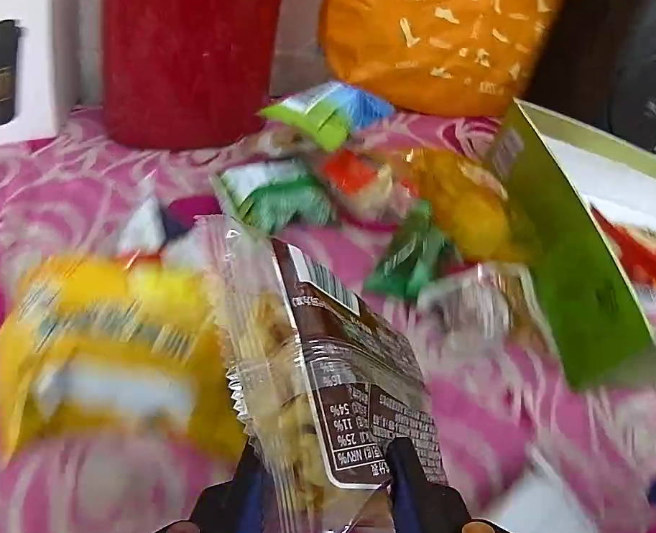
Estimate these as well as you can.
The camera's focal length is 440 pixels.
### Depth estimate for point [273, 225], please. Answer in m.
approx. 0.234m

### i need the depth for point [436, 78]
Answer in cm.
approx. 35.0cm

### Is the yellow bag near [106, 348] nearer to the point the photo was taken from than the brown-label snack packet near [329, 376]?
no

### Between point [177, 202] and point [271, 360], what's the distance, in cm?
approx. 17.3cm

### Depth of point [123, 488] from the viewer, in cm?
approx. 13.7cm

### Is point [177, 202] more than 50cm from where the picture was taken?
no

